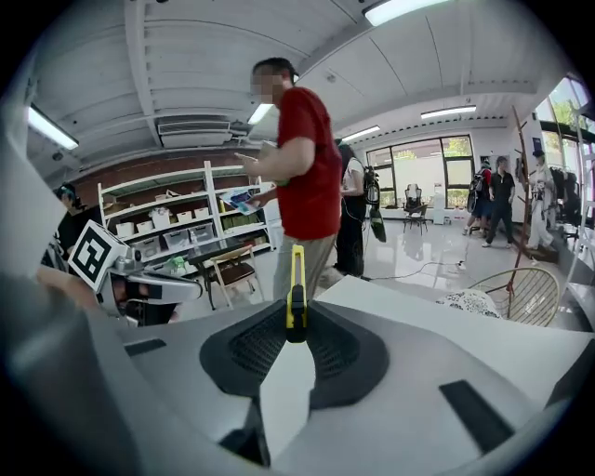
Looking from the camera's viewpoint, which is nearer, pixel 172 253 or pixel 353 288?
pixel 353 288

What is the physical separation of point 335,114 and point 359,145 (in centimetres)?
235.8

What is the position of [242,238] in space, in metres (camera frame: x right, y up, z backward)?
(-1.247, -0.072, -2.953)

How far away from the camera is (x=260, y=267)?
7.730ft

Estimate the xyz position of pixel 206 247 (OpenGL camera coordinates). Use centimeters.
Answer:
(-112.9, -15.4, -154.2)

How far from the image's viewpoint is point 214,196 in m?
2.26

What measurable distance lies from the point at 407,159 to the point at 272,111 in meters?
4.22

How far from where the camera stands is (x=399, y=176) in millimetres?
3975

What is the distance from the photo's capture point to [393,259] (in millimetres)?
1951

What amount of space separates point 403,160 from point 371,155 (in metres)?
1.19

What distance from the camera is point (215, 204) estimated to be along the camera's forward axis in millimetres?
2280

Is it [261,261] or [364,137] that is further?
[364,137]

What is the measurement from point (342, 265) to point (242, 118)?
3213 millimetres

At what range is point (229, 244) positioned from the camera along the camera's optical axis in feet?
4.91

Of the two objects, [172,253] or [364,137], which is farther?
[364,137]

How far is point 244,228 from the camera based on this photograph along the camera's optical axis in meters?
2.77

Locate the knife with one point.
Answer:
(295,284)

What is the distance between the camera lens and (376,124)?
3010 millimetres
